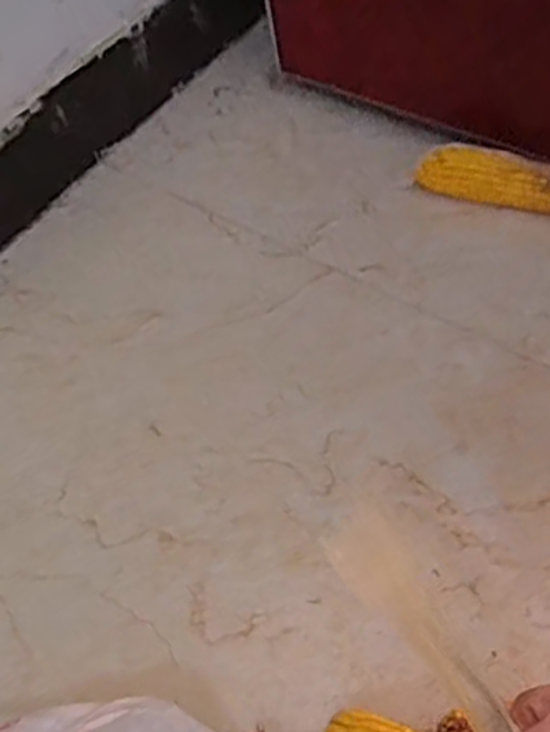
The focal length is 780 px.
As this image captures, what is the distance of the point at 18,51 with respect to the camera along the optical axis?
0.935 meters

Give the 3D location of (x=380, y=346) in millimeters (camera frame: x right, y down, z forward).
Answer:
(110, -15, 805)

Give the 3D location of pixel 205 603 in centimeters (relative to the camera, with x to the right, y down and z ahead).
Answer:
(-6.1, 21.1, 66.9)

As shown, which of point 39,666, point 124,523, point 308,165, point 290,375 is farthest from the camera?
point 308,165

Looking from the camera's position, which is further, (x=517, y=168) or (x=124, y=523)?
(x=517, y=168)

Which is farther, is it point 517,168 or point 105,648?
point 517,168

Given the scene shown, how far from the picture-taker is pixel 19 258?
967 millimetres

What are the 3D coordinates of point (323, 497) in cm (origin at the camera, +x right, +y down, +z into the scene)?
(4.7, 12.5, 71.7)

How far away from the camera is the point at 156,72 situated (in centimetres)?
106.2

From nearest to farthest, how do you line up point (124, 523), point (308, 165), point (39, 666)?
1. point (39, 666)
2. point (124, 523)
3. point (308, 165)

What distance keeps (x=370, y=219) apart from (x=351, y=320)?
15.4cm

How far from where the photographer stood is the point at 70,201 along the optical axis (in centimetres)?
101.8

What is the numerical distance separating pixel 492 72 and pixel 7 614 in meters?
0.745

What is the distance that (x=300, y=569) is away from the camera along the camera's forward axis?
669 millimetres

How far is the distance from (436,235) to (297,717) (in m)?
0.546

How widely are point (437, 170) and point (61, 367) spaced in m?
0.465

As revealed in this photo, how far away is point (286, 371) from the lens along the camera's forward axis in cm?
80.6

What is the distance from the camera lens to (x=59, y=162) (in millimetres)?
997

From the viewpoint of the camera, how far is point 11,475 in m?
0.777

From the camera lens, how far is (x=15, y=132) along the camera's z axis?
94.5 centimetres

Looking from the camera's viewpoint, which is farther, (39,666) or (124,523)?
(124,523)

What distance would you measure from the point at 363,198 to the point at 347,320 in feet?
0.609

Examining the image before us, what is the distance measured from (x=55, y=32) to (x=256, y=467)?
538 mm
